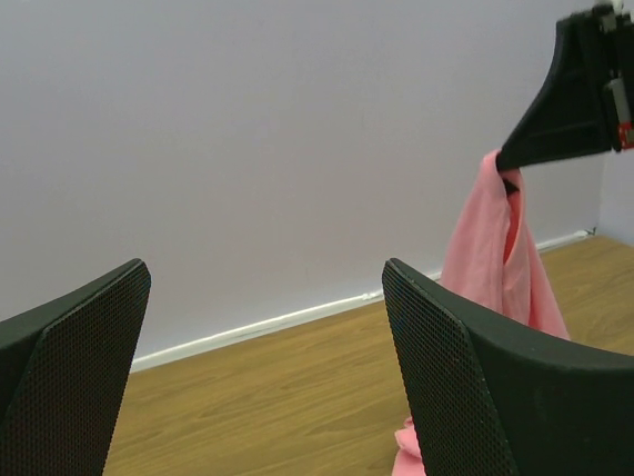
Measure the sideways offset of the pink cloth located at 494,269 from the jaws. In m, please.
right: 0.18
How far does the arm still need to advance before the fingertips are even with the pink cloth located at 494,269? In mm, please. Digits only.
107
